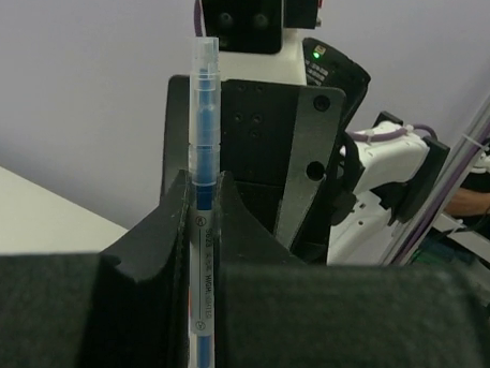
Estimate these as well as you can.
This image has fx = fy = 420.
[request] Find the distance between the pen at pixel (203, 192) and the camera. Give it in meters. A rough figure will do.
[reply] 0.13
